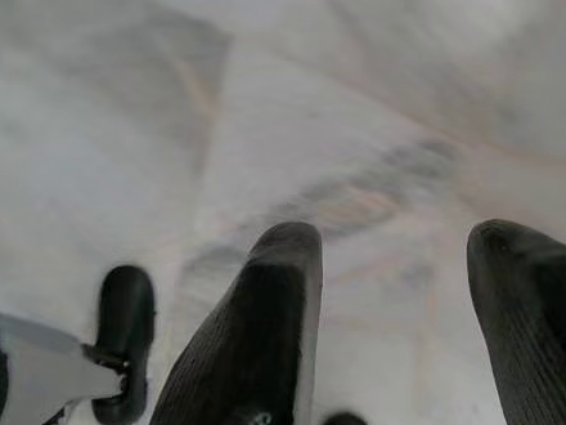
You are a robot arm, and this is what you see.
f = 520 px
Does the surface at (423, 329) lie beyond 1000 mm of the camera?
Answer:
No.
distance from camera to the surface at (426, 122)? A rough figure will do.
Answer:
About 668 mm.
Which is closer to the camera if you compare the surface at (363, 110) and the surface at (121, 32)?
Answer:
The surface at (363, 110).
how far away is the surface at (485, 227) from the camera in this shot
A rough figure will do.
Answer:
About 96 mm.
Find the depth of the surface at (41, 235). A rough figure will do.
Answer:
About 707 mm.
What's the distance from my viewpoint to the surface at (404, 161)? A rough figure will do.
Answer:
About 664 mm.
